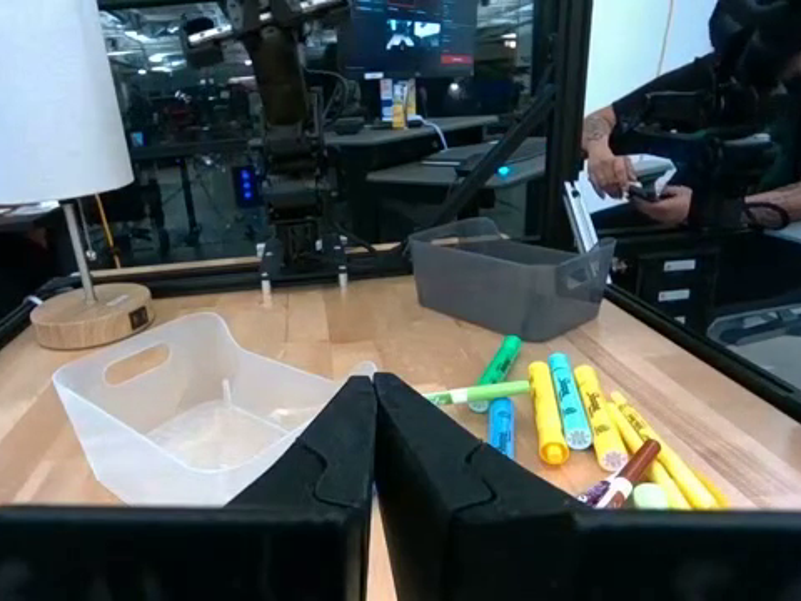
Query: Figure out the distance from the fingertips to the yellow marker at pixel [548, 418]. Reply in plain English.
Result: The yellow marker at pixel [548, 418] lies roughly 33 centimetres from the fingertips.
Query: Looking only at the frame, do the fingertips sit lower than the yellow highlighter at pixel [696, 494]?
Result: No.
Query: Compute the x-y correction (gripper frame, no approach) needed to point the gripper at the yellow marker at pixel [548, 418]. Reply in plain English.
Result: In gripper coordinates, pointing the fingers straight at the yellow marker at pixel [548, 418] calls for a shift of 15 centimetres to the right and 16 centimetres down.
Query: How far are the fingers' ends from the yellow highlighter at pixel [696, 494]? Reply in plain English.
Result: From the end effector fingertips to the yellow highlighter at pixel [696, 494] it is 31 centimetres.
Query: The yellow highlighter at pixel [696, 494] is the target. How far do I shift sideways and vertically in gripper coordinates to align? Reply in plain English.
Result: The sideways and vertical offset from the gripper's axis to the yellow highlighter at pixel [696, 494] is 21 centimetres to the right and 16 centimetres down.
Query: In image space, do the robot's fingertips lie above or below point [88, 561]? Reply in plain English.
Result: In the picture, the robot's fingertips are above point [88, 561].
